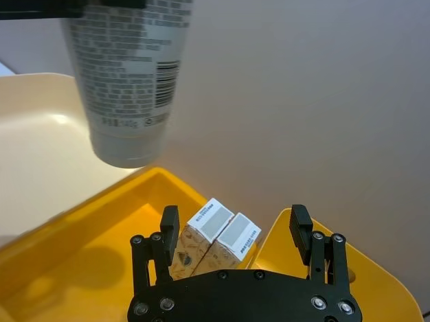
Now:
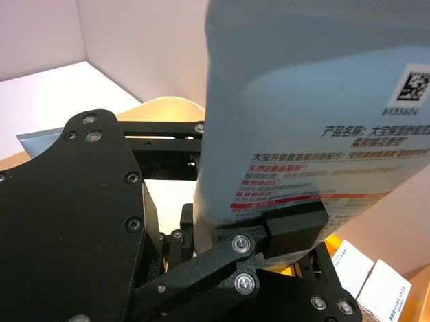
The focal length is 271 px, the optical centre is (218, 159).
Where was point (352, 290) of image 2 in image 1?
[214, 232]
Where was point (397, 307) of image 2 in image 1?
[247, 244]
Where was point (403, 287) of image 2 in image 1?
[254, 231]
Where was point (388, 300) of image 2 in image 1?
[241, 239]
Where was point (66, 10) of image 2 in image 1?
out of view
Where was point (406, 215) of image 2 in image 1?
[263, 182]
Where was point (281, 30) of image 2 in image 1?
out of view
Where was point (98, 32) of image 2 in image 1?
out of view
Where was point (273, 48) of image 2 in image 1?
out of view
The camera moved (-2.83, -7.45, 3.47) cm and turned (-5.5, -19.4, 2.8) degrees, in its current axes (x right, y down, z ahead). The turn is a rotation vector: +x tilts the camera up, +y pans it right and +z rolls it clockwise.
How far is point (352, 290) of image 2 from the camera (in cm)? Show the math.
In image 1: (214, 232)
Lens distortion: small
Without the rotation = (214, 232) rotated by (5.5, 19.4, -2.8) degrees = (311, 206)
Disparity in y = 206 - 290 = -84 px
Pixels from centre = 206 - 159 = 47 px
Depth = (focal length * move down - pixels from centre * move ahead) / disparity = (271 * (-7.45) - 47 * 3.47) / (-84) = (-2018.95 - 163.09) / (-84) = -2182.04 / (-84) = 26.0 cm
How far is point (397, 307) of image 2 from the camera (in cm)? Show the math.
In image 1: (247, 244)
Lens distortion: small
Without the rotation = (247, 244) rotated by (5.5, 19.4, -2.8) degrees = (349, 219)
Disparity in y = 219 - 307 = -88 px
Pixels from centre = 219 - 159 = 60 px
Depth = (focal length * move down - pixels from centre * move ahead) / disparity = (271 * (-7.45) - 60 * 3.47) / (-88) = (-2018.95 - 208.2) / (-88) = -2227.15 / (-88) = 25.3 cm
